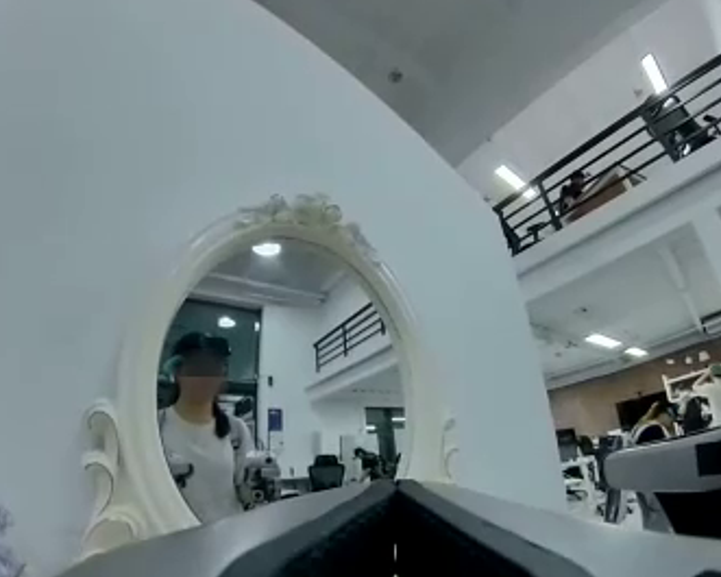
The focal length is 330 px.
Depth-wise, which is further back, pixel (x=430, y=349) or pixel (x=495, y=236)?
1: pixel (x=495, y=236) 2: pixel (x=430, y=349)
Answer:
1
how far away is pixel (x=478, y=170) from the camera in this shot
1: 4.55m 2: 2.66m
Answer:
1
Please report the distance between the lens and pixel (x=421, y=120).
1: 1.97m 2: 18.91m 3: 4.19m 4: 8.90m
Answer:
3
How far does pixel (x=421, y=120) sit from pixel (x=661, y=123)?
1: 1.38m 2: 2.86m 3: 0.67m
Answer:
2
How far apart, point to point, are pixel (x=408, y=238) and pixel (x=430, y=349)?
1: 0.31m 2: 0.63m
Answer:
1
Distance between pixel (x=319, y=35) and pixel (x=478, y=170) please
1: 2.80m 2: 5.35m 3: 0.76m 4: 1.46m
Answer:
1
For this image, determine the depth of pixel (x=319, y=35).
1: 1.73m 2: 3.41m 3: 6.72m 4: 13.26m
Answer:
2
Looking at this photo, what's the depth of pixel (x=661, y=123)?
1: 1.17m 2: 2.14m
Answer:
2
